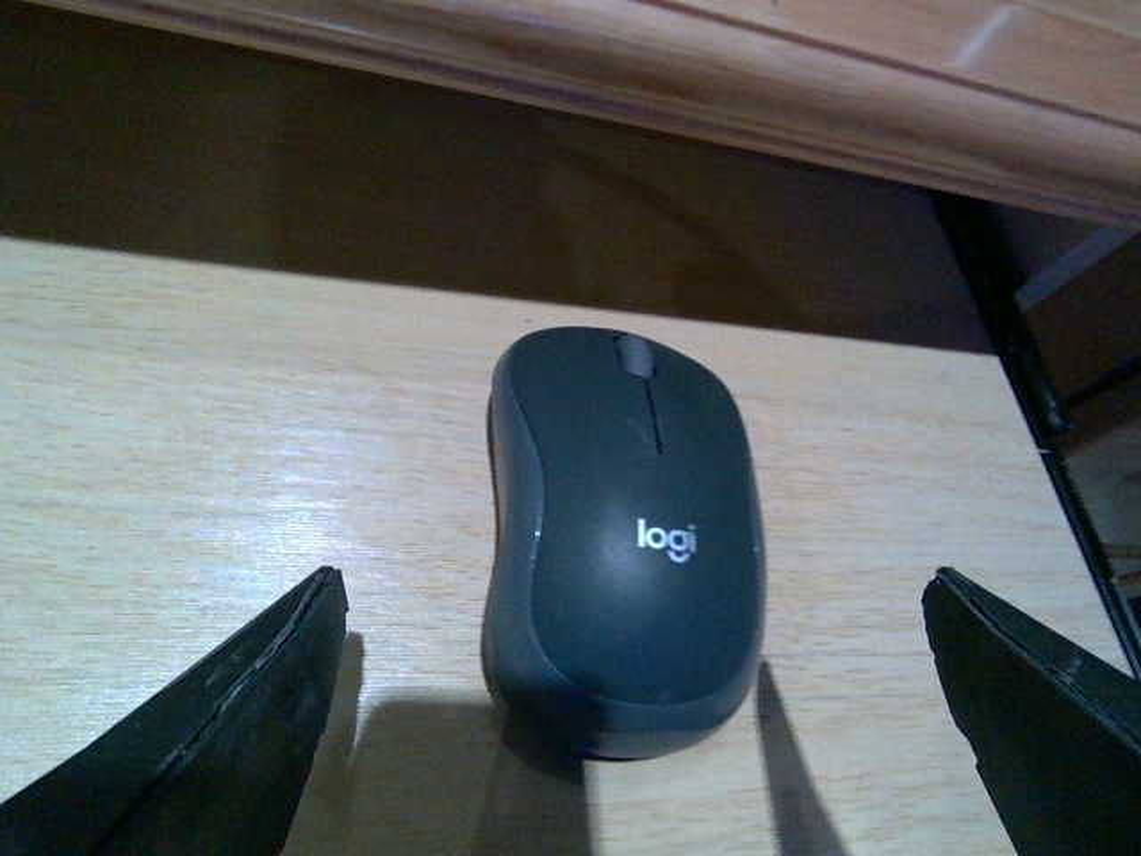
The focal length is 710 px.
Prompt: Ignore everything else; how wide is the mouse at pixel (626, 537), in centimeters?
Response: ~5 centimeters

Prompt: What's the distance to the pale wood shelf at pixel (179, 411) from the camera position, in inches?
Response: ~6 inches

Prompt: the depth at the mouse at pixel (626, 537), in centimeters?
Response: ~12 centimeters

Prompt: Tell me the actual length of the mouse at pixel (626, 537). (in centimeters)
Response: ~8 centimeters

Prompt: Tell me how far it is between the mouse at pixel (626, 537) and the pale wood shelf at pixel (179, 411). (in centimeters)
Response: ~9 centimeters

